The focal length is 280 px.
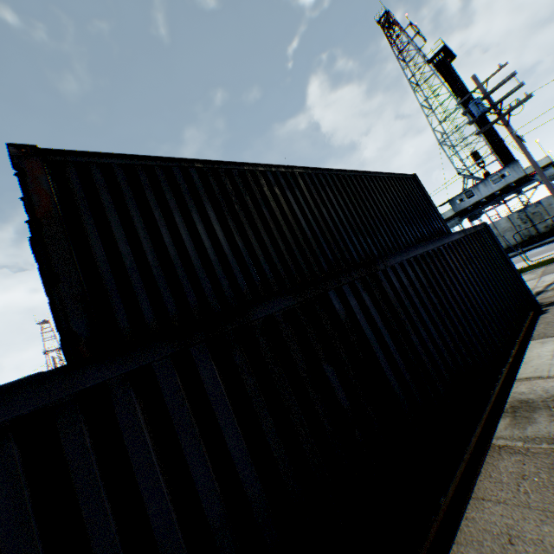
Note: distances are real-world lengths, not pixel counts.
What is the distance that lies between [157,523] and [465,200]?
3879 cm

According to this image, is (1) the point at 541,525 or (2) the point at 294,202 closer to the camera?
(1) the point at 541,525

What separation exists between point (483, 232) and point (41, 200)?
401 inches

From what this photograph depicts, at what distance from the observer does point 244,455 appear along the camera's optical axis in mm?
2100

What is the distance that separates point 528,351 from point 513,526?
15.1ft

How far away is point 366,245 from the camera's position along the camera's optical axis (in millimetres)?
7094

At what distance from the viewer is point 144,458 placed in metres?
1.77

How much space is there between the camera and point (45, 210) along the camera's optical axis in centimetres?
328

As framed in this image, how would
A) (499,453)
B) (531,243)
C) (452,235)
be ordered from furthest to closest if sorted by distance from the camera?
(531,243) → (452,235) → (499,453)

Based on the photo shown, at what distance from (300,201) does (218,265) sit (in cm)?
283

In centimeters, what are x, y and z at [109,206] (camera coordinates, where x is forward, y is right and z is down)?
(378, -229, -96)

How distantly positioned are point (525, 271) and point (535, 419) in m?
14.8

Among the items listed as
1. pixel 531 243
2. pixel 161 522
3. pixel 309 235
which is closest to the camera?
pixel 161 522

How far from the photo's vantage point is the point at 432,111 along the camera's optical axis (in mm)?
35719

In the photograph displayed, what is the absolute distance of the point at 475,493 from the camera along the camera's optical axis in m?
3.23

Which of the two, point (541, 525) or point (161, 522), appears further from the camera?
point (541, 525)

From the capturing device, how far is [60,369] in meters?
1.70

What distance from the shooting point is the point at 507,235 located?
26875 mm

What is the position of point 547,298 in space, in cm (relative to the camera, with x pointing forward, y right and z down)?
(886, 865, 68)

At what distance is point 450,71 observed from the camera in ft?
112

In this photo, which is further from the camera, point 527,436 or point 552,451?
point 527,436

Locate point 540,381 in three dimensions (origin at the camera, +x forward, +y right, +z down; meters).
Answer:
(4.77, 4.53, 1.79)

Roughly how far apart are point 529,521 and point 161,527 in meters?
3.40
